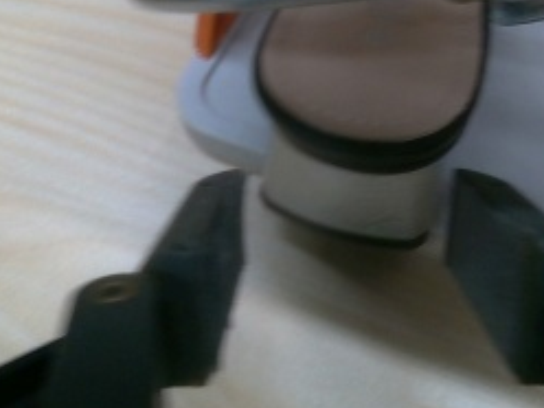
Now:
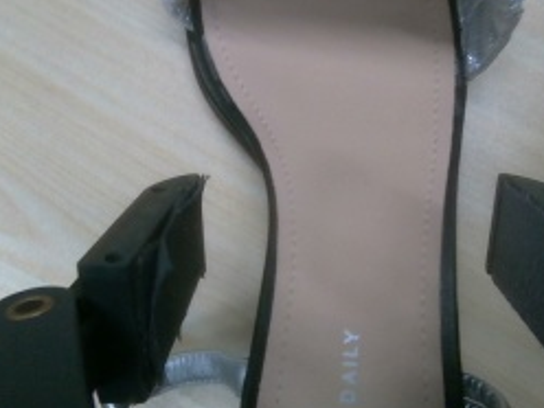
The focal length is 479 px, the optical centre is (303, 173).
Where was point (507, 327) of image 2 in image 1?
out of view
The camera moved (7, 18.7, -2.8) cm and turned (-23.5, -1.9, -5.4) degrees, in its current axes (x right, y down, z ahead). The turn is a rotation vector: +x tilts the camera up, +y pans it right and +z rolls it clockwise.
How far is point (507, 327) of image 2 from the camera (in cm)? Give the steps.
Same point in image 1: out of view, so can't triangulate
Depth ≈ 14.6 cm
